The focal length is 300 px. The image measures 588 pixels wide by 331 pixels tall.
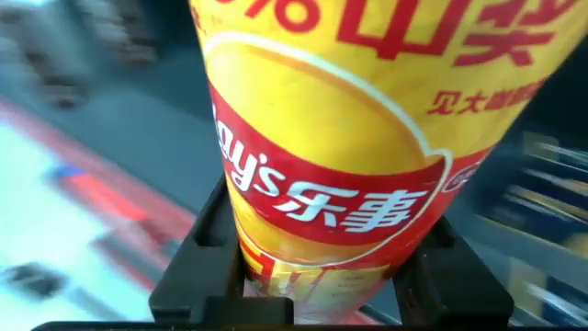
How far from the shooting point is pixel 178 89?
1.765 ft

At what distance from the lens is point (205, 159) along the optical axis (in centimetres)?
42.1

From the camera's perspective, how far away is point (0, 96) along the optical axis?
529mm

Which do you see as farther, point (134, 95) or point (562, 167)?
point (134, 95)

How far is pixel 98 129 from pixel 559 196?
0.60m

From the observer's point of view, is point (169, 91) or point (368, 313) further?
point (169, 91)

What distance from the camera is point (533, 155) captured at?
29.7 centimetres

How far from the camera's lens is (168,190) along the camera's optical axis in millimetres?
381

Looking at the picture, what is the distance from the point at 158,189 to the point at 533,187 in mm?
422

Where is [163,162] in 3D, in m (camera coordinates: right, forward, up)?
(-0.182, 0.416, 0.010)

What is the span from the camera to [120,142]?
44.3cm

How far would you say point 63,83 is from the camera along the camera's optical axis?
1.616 feet

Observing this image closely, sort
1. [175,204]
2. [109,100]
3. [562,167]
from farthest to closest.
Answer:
[109,100] → [175,204] → [562,167]

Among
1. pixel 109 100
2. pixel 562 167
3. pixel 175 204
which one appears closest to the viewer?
pixel 562 167

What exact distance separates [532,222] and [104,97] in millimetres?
653

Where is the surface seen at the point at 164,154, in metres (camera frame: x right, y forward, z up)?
(-0.184, 0.426, 0.021)

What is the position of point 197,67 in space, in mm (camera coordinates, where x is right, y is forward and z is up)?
(-184, 570, 194)

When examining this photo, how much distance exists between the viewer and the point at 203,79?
1.807 ft

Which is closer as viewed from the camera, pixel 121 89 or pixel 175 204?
pixel 175 204

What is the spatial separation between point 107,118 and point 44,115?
0.11 m

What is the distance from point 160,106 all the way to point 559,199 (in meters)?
0.55

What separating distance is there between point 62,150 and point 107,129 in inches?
2.60

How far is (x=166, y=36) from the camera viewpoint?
2.017ft
